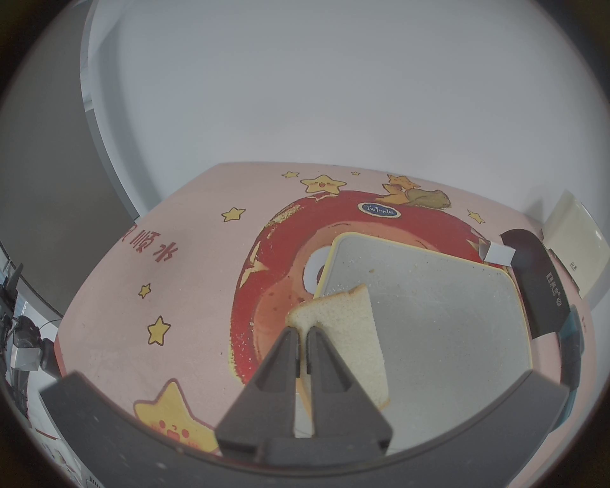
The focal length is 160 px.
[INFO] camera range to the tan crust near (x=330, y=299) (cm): 9.7
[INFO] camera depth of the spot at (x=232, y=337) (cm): 11.8
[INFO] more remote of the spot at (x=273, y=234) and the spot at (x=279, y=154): spot at (x=279, y=154)
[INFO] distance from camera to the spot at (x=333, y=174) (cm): 32.7
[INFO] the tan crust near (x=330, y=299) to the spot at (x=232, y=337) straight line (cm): 8.9
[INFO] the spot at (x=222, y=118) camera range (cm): 34.0
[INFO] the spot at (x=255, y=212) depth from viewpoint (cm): 23.8
